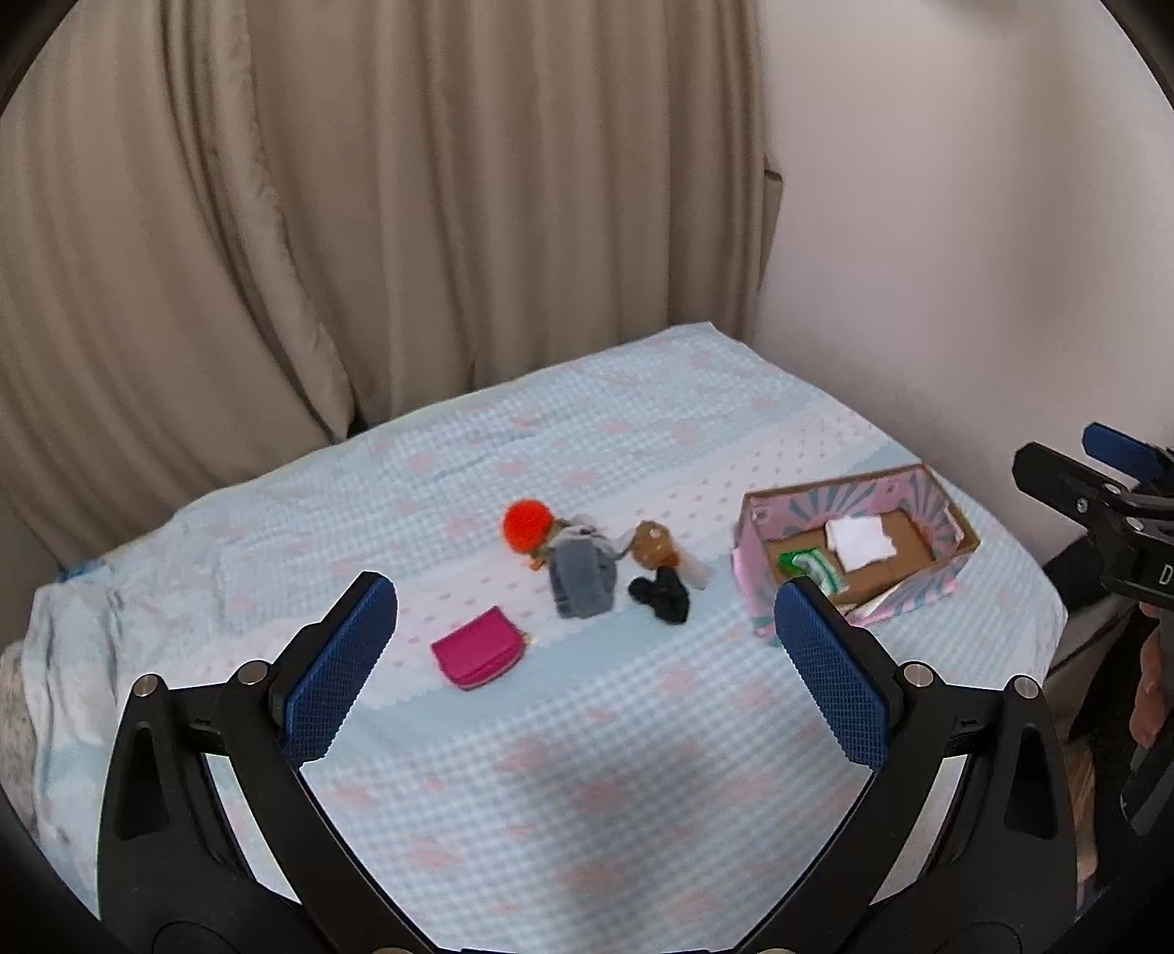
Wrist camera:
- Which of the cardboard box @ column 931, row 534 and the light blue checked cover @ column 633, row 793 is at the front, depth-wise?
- The light blue checked cover.
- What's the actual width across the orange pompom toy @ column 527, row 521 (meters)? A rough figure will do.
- ~0.06 meters.
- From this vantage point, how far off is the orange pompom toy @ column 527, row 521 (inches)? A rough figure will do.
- ~24 inches.
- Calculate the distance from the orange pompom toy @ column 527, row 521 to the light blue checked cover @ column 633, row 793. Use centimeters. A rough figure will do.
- ~37 centimeters.
